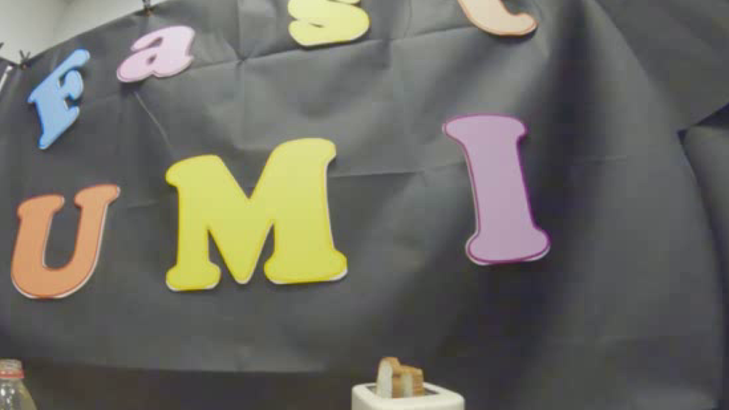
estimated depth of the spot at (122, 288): 72.2 cm
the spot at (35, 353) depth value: 64.3 cm
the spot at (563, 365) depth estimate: 63.8 cm
